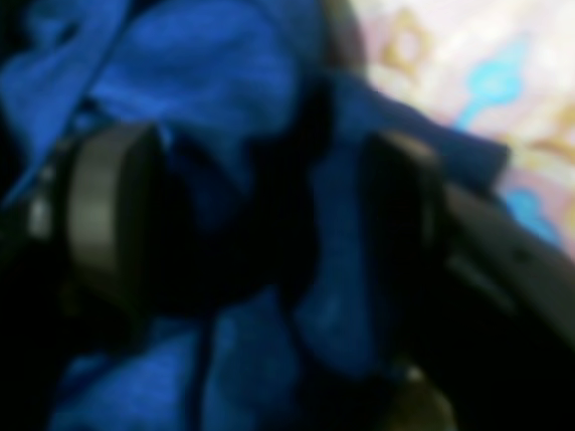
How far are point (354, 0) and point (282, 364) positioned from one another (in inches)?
3.51

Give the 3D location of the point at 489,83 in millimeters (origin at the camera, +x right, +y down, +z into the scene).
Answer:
(43, -28, 121)

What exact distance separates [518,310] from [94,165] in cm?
6.2

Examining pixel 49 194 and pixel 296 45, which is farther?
pixel 296 45

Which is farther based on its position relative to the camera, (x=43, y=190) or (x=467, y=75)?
(x=467, y=75)

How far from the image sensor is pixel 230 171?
105 mm

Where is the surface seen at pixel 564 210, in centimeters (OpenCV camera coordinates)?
(5.4, -0.1, 11.2)

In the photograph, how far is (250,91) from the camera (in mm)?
110

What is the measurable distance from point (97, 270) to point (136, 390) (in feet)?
0.199

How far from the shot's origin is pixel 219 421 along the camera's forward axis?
0.356ft

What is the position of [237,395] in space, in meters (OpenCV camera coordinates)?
(-0.010, 0.035, 0.108)

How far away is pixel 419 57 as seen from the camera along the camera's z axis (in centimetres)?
12.9

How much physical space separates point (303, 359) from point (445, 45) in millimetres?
76

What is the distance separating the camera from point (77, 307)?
3.38 inches

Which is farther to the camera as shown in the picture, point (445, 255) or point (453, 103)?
point (453, 103)

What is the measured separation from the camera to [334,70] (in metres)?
0.122

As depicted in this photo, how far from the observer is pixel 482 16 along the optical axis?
123 millimetres

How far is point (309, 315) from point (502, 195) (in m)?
0.048

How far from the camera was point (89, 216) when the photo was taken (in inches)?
3.13

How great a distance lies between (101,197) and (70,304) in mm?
19

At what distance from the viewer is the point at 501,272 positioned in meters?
0.074
